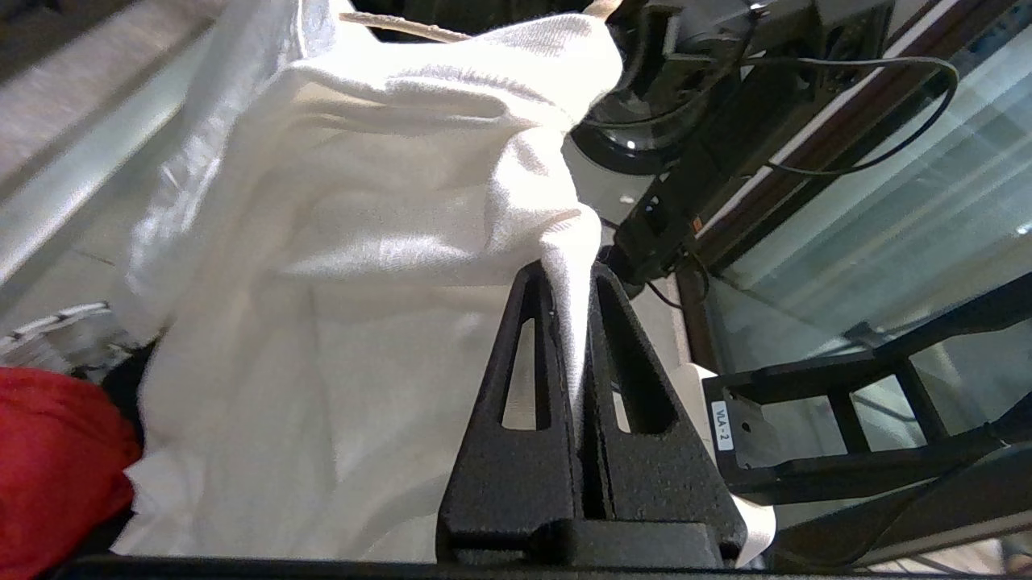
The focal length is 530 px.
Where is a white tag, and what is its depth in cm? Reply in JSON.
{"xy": [721, 424], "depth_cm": 39.3}
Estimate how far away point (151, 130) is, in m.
1.049
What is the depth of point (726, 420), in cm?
39.4
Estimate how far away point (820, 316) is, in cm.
151.0
